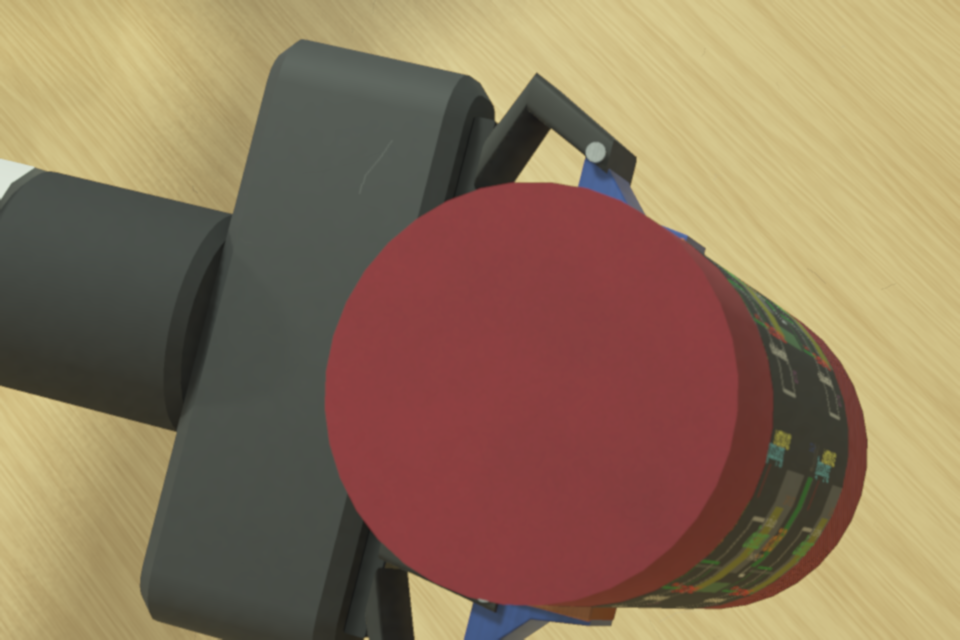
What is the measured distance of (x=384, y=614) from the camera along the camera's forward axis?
66.6 cm

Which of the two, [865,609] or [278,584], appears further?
[865,609]

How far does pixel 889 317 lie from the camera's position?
3.383 feet

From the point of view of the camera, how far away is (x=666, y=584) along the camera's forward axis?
550 millimetres

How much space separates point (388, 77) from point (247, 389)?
0.260 feet

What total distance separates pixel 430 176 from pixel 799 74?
0.46 metres

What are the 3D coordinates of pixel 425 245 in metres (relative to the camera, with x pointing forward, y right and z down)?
(0.527, -0.010, -0.014)

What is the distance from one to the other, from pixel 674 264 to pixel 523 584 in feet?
0.21

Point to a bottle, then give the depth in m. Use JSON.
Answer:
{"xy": [587, 411], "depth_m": 0.516}

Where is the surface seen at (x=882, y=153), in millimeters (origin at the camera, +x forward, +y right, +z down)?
(1081, 150, -62)

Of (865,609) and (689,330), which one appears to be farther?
(865,609)

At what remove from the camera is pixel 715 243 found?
1.05m

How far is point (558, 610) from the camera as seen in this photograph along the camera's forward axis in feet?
2.15

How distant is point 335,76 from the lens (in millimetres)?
676

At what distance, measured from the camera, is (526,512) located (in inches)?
20.35

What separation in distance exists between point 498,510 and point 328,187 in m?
0.17

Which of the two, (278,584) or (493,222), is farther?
(278,584)

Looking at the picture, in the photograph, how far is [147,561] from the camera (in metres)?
0.68
